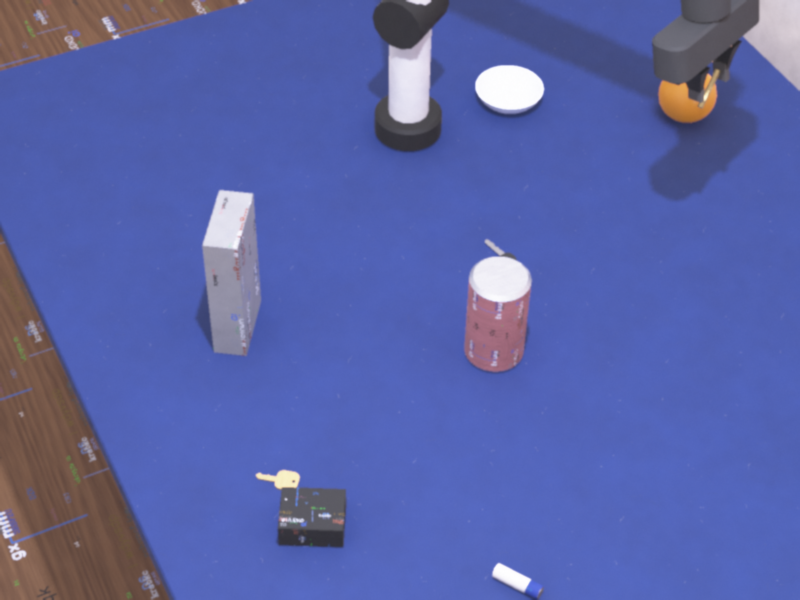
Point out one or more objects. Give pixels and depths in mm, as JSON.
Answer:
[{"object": "bowl", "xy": [509, 89], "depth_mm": 2043}, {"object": "box", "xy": [232, 272], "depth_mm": 1629}]

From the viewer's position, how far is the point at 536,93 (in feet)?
6.63

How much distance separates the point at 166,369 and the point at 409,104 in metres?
0.47

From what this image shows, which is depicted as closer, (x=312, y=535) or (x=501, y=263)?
(x=312, y=535)

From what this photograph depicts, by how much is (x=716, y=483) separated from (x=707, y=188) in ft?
1.49

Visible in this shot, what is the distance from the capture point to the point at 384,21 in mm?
1834

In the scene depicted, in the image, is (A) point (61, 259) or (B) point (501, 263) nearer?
(B) point (501, 263)

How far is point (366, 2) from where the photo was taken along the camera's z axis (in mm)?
2174

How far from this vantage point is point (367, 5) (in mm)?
2169

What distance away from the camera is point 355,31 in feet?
6.98

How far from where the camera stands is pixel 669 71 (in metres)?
1.62

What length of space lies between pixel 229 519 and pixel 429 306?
362 millimetres

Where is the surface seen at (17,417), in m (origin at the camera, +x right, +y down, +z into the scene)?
(-0.622, 0.191, 2.525)

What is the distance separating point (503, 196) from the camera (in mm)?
1909

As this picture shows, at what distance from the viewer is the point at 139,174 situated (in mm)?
1926

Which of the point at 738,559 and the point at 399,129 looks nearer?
the point at 738,559

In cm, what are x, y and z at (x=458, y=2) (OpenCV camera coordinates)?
(8.2, -41.7, 217.7)

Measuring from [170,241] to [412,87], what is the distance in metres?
0.35
